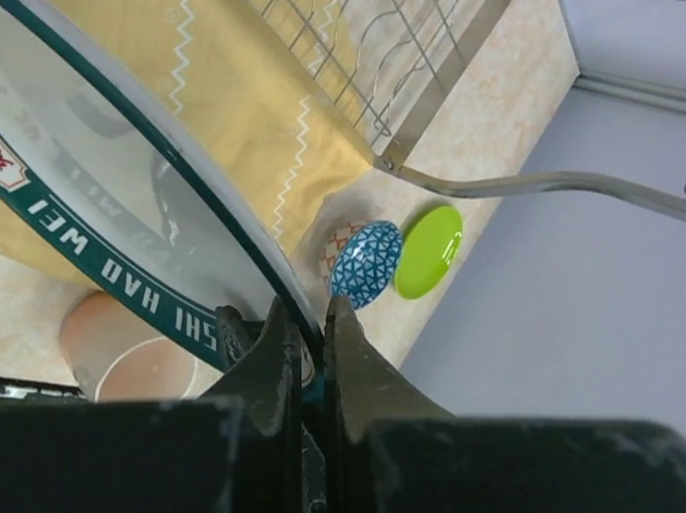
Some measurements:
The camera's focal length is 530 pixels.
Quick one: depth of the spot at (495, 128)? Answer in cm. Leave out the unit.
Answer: 79.1
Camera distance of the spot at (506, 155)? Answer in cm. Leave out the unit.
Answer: 85.2
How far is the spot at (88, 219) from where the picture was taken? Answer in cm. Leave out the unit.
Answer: 20.8
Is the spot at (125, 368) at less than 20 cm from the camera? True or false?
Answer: false
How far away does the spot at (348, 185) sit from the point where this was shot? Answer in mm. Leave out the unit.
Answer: 617
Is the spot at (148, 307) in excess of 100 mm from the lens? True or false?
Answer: true
